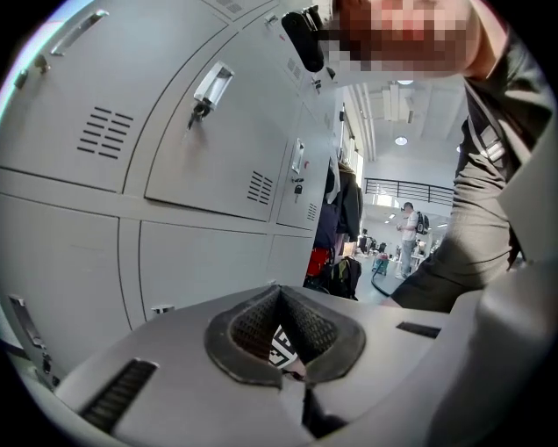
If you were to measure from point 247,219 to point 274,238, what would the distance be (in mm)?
110

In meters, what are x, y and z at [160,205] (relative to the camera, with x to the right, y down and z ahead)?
(-0.168, -0.025, 0.151)

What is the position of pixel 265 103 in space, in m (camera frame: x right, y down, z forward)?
(-0.032, -0.284, 0.248)

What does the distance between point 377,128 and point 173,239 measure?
705.1 cm

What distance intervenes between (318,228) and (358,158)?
5.835 metres

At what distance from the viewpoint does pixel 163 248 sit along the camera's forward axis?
0.161m

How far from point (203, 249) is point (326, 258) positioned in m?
1.006

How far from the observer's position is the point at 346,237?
4.806 feet

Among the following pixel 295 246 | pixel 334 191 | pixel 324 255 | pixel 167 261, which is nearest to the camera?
pixel 167 261

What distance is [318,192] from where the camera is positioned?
548 millimetres

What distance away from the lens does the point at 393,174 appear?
4.823 m

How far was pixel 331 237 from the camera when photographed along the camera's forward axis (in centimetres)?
96.1

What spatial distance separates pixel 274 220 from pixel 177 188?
0.237 meters

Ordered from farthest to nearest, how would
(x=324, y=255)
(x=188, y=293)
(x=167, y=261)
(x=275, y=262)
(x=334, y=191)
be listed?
1. (x=334, y=191)
2. (x=324, y=255)
3. (x=275, y=262)
4. (x=188, y=293)
5. (x=167, y=261)

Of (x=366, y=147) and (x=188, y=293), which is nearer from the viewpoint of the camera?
(x=188, y=293)

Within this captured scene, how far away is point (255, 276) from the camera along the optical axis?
33.0 centimetres

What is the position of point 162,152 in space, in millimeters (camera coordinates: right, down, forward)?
(-162, -99, 135)

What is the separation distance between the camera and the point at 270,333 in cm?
8.8

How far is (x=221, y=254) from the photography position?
24.5cm

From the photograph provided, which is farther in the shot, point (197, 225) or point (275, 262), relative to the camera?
point (275, 262)

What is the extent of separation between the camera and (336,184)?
1.109 meters

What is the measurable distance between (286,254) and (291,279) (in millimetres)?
135

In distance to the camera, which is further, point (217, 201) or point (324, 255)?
point (324, 255)
